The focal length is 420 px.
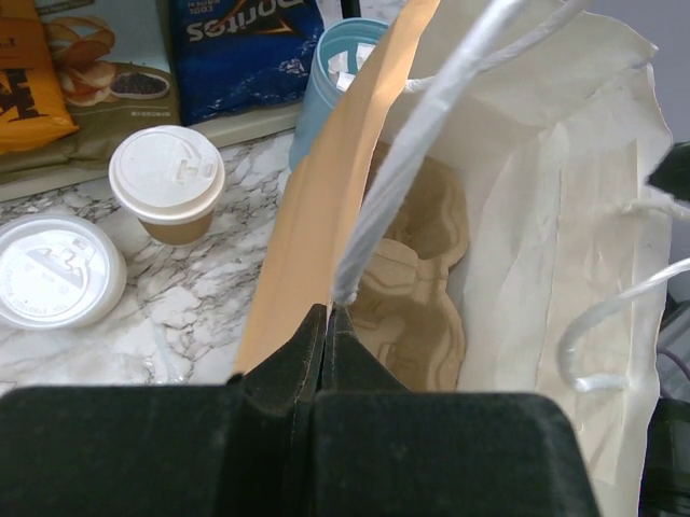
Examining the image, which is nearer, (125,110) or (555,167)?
(555,167)

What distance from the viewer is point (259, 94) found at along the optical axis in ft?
1.428

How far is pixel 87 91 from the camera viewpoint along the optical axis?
1.275 ft

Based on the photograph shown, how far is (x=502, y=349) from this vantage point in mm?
229

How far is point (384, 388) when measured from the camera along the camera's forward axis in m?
0.079

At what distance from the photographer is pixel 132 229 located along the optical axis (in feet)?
1.349

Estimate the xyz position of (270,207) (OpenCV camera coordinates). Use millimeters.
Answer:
(-85, -61, 460)

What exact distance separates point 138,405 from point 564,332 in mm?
204

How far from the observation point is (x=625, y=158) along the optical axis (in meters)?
0.205

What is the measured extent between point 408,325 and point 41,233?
0.299m

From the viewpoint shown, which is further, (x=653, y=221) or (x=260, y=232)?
(x=260, y=232)

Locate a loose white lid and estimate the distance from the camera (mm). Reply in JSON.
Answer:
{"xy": [54, 269], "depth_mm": 335}

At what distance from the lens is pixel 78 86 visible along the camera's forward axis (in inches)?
15.35

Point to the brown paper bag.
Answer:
[314,205]

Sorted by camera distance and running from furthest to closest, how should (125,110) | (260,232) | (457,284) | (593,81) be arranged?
1. (260,232)
2. (125,110)
3. (457,284)
4. (593,81)

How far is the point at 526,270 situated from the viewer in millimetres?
231

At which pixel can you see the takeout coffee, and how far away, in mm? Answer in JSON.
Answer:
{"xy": [167, 183], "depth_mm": 332}

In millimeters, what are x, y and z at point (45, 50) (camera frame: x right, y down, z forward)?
(-279, -198, 386)

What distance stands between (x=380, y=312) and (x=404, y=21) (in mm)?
158

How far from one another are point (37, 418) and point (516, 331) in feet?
0.737
